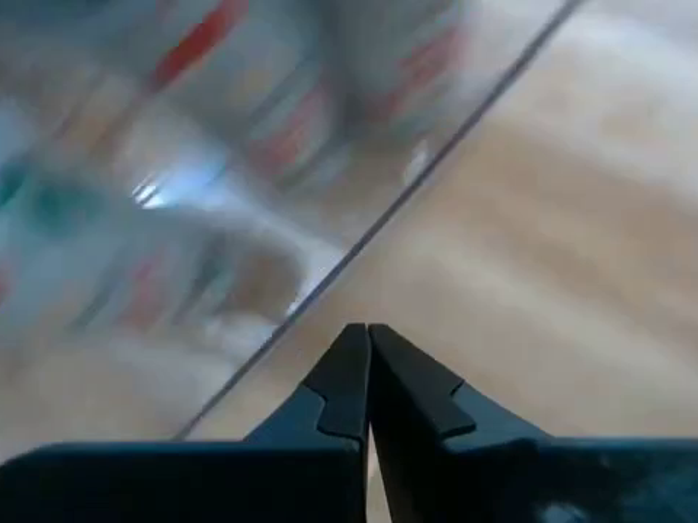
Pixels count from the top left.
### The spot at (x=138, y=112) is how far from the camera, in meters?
0.245 m

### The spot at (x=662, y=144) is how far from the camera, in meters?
0.214 m

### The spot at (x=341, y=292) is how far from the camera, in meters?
0.226 m

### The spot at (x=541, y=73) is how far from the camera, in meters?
0.222 m

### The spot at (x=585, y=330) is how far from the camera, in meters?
0.213 m

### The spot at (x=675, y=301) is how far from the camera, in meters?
0.209 m

